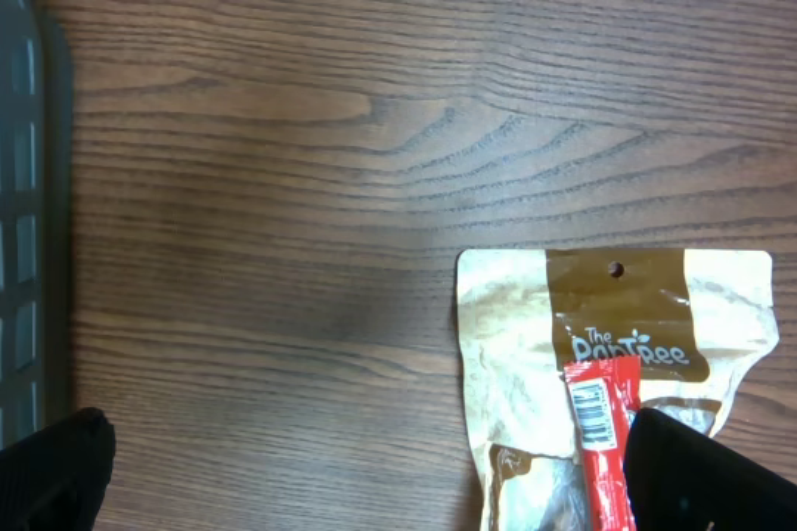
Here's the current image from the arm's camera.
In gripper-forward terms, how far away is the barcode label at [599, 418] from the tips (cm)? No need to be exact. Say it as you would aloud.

ten centimetres

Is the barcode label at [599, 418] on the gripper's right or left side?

right

